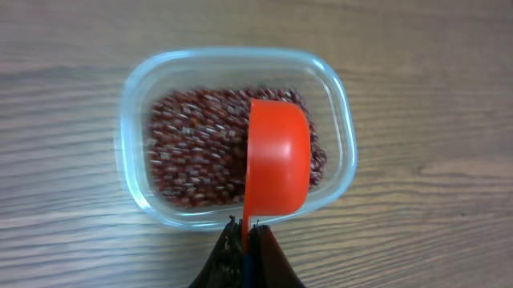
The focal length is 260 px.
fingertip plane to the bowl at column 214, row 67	0.116 meters
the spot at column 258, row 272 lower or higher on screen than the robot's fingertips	lower
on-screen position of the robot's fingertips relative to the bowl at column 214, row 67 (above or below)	below
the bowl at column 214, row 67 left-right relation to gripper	left
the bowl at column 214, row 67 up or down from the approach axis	up
